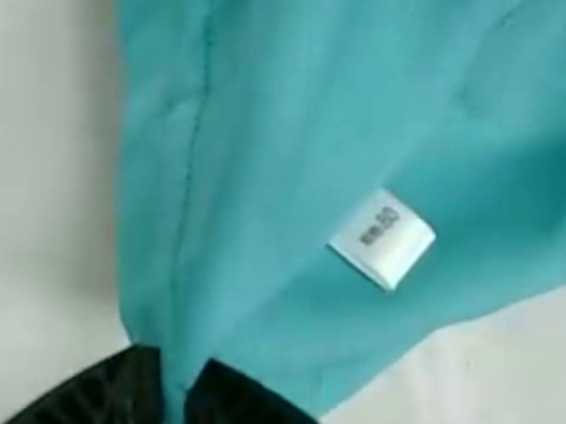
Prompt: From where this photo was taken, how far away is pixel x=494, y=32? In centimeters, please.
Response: 16.5 centimeters

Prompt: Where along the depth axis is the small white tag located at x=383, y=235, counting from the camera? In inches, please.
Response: 6.8 inches

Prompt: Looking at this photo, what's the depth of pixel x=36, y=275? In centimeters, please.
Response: 19.9 centimeters

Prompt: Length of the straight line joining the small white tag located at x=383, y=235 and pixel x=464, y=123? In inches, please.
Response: 1.0 inches

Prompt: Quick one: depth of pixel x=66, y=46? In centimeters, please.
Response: 18.4 centimeters

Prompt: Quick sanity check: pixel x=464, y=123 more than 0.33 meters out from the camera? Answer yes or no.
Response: no

